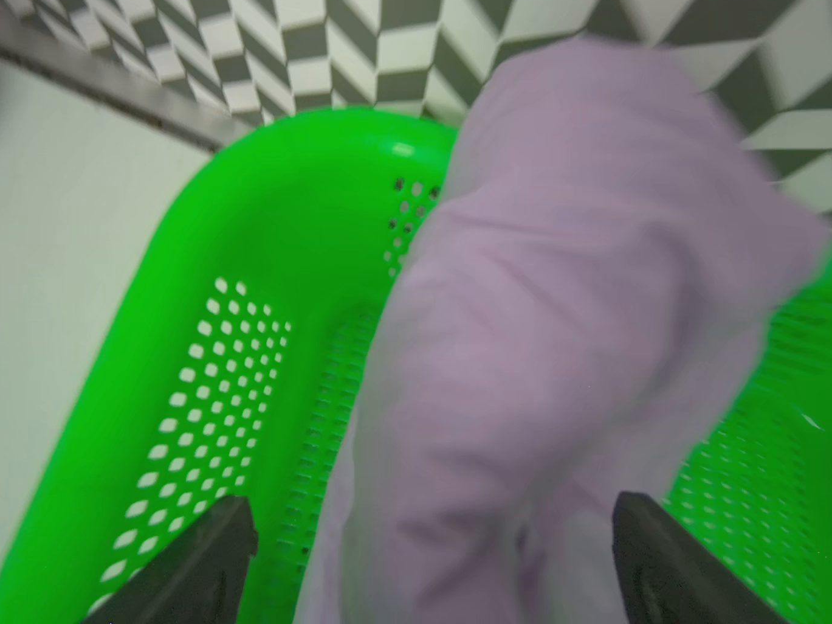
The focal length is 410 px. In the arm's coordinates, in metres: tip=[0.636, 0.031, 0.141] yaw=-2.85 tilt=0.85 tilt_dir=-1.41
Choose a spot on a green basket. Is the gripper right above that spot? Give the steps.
Green basket: at (817, 488)
Where the gripper would land: (364, 471)
Offset right in the image ≈ 0.255 m
Offset up in the image ≈ -0.007 m
Image right, in the arm's axes = (cos(yaw), sin(yaw)) = (cos(-2.85), sin(-2.85)) = (-0.958, -0.287)
Image up, in the arm's axes = (-sin(yaw), cos(yaw)) = (0.287, -0.958)
Move = offset right × image right + offset up × image up = 0.255 × (-0.958, -0.287) + (-0.007) × (0.287, -0.958) = (-0.246, -0.066) m
New position = tip + move = (0.636, 0.031) + (-0.246, -0.066) = (0.390, -0.035) m
Distance to move = √((-0.246)² + (-0.066)²) = 0.255 m
Lined up (within 0.02 m)? 0.255 ≥ 0.02, so no
